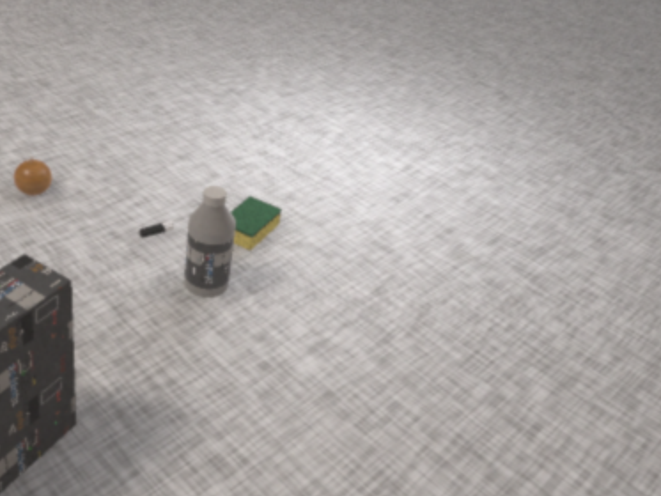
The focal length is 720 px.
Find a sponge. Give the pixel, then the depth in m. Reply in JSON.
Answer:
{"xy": [254, 222], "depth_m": 1.081}

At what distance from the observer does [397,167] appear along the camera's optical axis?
4.456 feet

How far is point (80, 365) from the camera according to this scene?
32.81 inches

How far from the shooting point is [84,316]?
2.949 ft

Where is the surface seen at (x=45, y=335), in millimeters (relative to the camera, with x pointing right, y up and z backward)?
(-267, -83, -646)

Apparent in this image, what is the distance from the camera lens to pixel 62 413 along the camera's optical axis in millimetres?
732

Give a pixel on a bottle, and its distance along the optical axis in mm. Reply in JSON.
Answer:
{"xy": [209, 245], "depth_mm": 920}

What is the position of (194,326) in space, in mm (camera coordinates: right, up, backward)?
(-179, -102, -923)

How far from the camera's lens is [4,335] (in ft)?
1.940

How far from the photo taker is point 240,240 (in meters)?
1.069

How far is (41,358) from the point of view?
0.656 m

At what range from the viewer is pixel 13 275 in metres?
0.638
